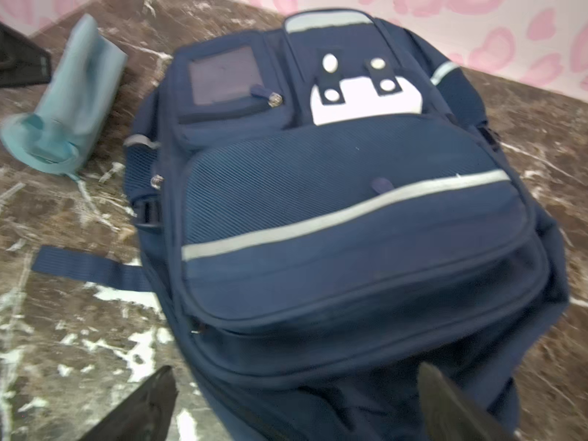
Prompt: Which is at less depth: the bag near (327, 214) or the light-blue zip pouch near (68, 103)?
Response: Should be the bag.

Prompt: Please tell me the depth of the surface at (231, 246) as seen from the camera.
Response: Depth: 166 mm.

Prompt: What's the depth of the surface at (273, 298) in this frame?
Response: Around 151 mm.

Prompt: checking depth order, the surface at (431, 204) or the surface at (62, 238) nearer the camera?
Response: The surface at (431, 204) is closer to the camera.

Prompt: Work out how far the light-blue zip pouch near (68, 103) is from the bag near (327, 214).
Response: Roughly 310 mm in a straight line.

